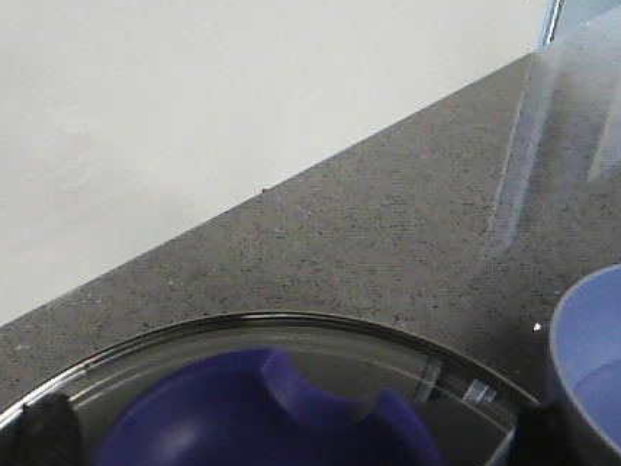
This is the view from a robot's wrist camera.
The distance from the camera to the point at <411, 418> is 0.127m.
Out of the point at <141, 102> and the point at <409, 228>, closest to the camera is the point at <141, 102>.
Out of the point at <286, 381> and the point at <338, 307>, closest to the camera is the point at <286, 381>.
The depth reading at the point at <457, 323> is 0.423m.
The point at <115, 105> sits 0.386m from the camera.
